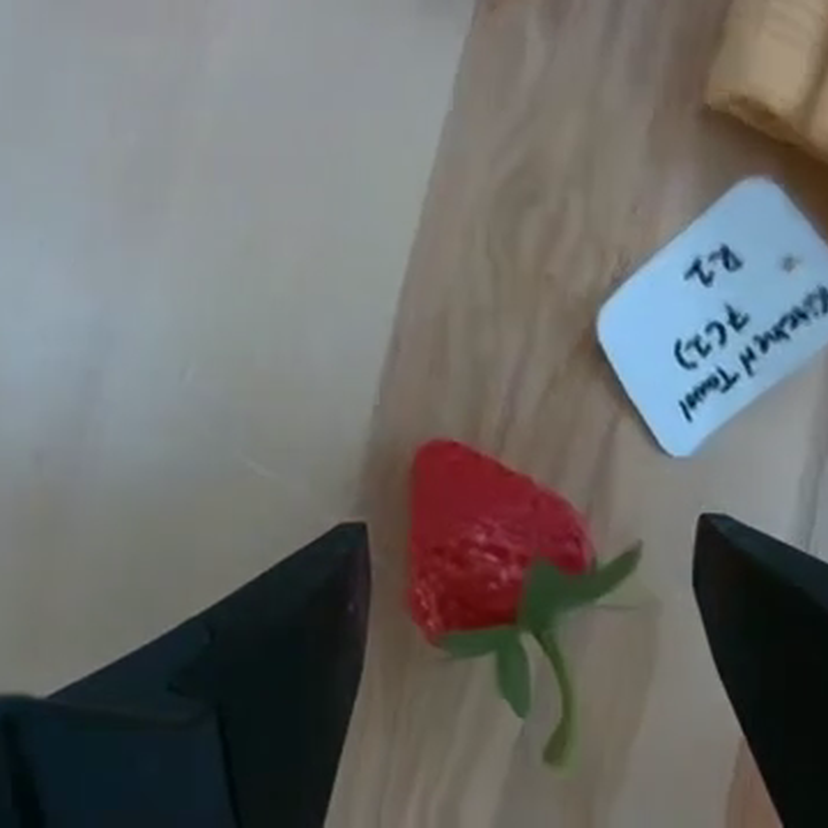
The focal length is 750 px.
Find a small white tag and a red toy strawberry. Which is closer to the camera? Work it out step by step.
Small white tag: pixel (741, 300), depth ≈ 14.8 cm
Red toy strawberry: pixel (507, 571), depth ≈ 11.0 cm
Compare the depths: 11.0 < 14.8
Closer to the camera: red toy strawberry
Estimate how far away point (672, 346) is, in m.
0.15
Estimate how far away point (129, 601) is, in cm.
12.6
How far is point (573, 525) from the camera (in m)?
0.12
